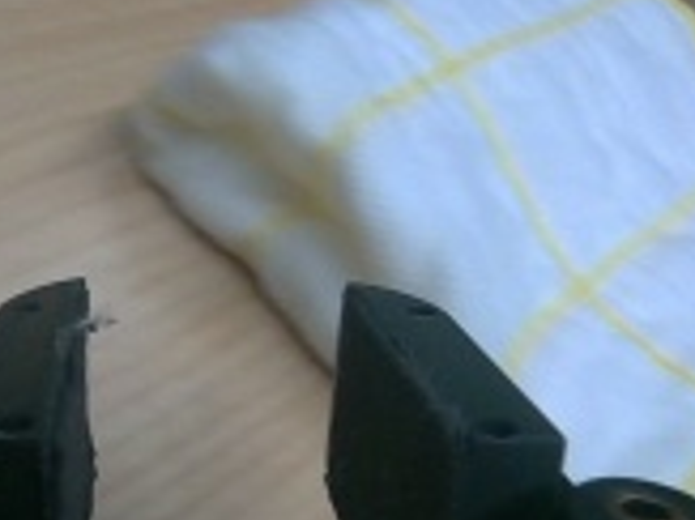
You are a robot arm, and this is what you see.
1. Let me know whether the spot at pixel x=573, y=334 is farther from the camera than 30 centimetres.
no
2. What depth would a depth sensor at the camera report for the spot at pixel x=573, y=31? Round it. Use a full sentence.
The spot at pixel x=573, y=31 lies at roughly 21 centimetres from the camera.
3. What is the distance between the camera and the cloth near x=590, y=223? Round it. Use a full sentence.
The cloth near x=590, y=223 is at a depth of 19 centimetres.
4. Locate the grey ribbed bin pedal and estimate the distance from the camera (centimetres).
I don't see the grey ribbed bin pedal anywhere in the frame.
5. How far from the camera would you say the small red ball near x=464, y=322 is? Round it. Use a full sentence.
No small red ball in view, so I can't say.
